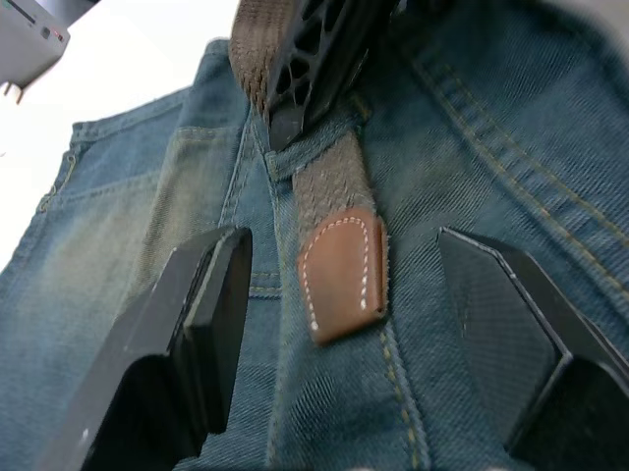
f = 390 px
Question: Which is at less depth: the spot at (360, 326) or the spot at (245, 40)?
[A] the spot at (360, 326)
[B] the spot at (245, 40)
Answer: A

Question: The spot at (306, 389) and the spot at (360, 124): which is further from the camera?
[A] the spot at (306, 389)
[B] the spot at (360, 124)
Answer: B

Question: Which is further off, the spot at (52, 345) or the spot at (429, 292)?
[A] the spot at (52, 345)
[B] the spot at (429, 292)
Answer: A

Question: Let me know the depth of the spot at (233, 374).
[A] 0.049 m
[B] 0.073 m
Answer: B

Question: Roughly how far is the spot at (245, 40) from the spot at (233, 374) in the actual scene?
[A] 0.087 m
[B] 0.060 m
[C] 0.127 m
[D] 0.041 m
Answer: C

Question: If you stretched a string from the spot at (429, 292) straight to the spot at (52, 345), how long would it be?
[A] 0.060 m
[B] 0.186 m
[C] 0.106 m
Answer: B

